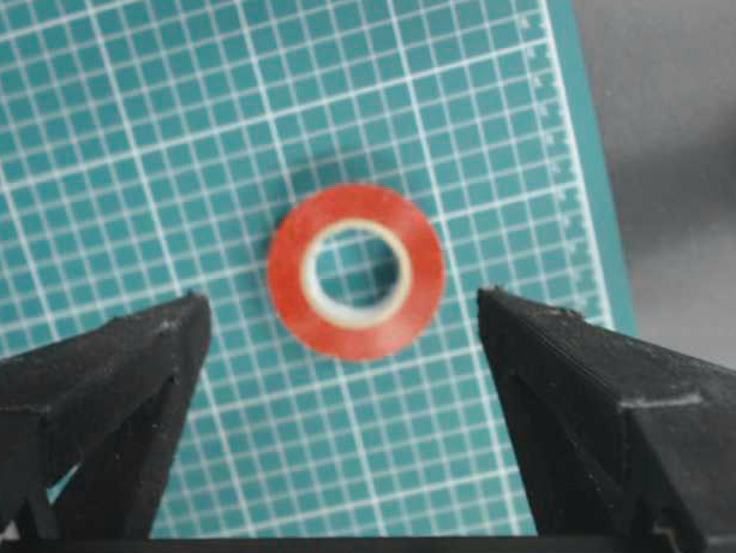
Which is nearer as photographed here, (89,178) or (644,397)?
(644,397)

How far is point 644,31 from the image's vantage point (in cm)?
26.9

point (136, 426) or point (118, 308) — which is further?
point (118, 308)

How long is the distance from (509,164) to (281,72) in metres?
0.089

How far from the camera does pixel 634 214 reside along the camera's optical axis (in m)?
0.283

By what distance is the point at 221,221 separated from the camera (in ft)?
0.940

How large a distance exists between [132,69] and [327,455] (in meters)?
0.164

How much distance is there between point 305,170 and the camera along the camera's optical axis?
0.924 feet

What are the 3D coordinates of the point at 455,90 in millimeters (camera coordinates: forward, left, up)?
(275, -31, 67)

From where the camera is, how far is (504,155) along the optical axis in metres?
0.278

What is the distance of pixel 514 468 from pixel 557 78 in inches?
5.84

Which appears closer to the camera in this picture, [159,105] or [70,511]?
[70,511]

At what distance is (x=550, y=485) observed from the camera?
0.131m

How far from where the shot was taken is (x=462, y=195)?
281 mm

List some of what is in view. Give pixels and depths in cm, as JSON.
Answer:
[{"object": "vinyl tape", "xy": [355, 287], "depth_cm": 28.8}, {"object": "green grid mat", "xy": [171, 135], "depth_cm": 28.1}]

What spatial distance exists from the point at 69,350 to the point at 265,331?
0.187m

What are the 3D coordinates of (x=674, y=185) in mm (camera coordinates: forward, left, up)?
(280, -112, 33)

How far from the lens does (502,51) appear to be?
0.271 m
